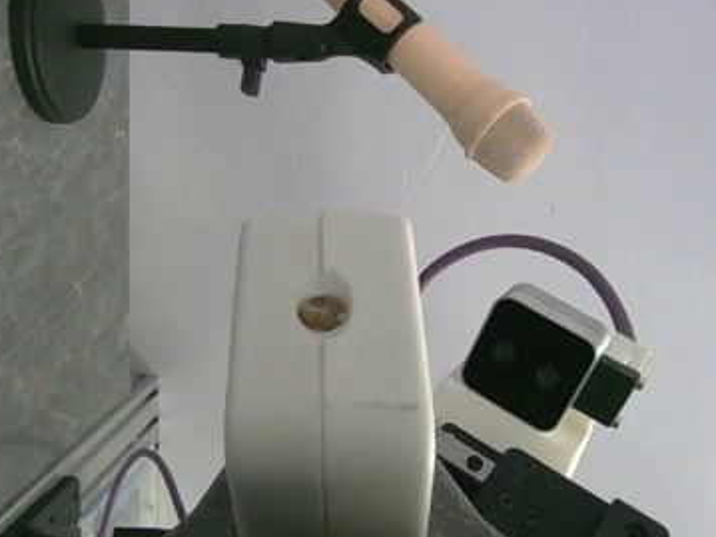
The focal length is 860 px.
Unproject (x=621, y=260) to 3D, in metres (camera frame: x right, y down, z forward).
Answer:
(0.238, -0.006, 0.783)

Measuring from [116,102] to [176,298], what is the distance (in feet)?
0.67

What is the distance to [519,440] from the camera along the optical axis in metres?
0.32

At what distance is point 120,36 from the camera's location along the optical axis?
0.58m

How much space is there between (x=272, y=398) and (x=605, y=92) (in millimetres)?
732

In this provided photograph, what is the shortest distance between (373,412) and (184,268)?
30.06 inches

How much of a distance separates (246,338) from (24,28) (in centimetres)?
51.2

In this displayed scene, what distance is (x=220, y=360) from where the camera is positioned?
2.767 ft

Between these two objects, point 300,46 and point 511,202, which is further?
point 511,202

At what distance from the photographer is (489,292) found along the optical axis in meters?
0.80

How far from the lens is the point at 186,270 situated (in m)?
0.82

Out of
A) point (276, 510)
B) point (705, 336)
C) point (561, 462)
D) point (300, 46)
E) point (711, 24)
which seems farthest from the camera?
point (705, 336)

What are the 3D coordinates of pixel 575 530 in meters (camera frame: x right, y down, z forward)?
(0.073, 0.087, 0.281)

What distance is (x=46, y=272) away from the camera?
1.985 ft

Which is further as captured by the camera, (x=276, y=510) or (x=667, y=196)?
(x=667, y=196)

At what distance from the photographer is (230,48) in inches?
22.36

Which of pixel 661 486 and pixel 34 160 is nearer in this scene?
pixel 34 160

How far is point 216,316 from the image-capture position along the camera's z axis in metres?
0.83

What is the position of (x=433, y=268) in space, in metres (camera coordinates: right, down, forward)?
(0.069, 0.001, 0.798)

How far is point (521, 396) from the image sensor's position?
1.046 ft

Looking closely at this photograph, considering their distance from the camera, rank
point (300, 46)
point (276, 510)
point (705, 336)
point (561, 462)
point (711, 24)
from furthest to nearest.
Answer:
point (705, 336), point (711, 24), point (300, 46), point (561, 462), point (276, 510)

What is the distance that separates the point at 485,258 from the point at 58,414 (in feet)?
1.29

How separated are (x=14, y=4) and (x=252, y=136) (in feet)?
0.94
